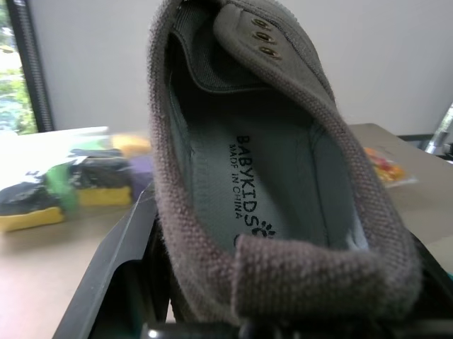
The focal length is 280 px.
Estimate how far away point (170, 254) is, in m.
0.059
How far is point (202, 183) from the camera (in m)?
0.102
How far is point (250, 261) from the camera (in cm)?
5.5
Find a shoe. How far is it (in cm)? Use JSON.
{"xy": [284, 229], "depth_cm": 9.7}
